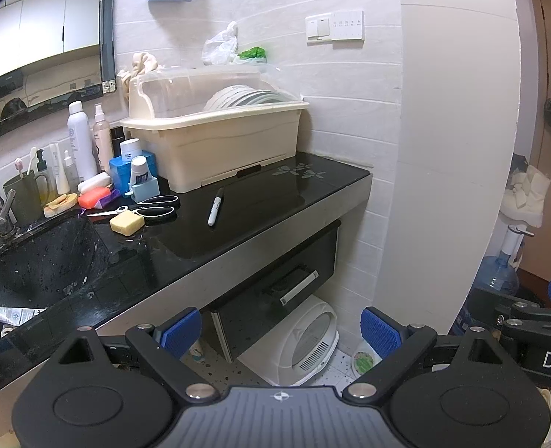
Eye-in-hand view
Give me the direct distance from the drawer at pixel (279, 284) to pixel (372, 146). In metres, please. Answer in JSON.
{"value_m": 0.412}
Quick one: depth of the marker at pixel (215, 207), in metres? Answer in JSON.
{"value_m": 0.460}
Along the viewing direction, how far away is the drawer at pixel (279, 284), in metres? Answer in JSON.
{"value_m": 0.641}
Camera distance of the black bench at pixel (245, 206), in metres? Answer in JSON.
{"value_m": 0.488}
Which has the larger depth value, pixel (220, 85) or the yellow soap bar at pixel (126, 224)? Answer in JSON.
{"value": "pixel (220, 85)"}
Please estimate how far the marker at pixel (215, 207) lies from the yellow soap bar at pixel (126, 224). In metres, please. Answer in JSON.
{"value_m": 0.154}
